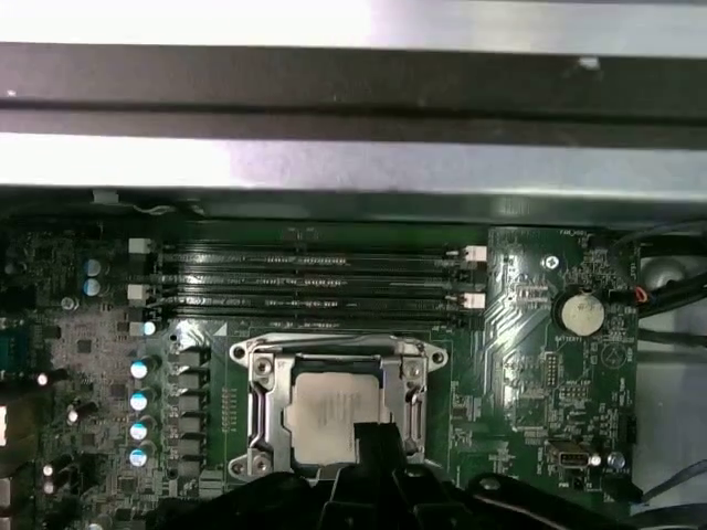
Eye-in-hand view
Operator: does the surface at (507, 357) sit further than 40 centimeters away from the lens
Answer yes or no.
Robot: no
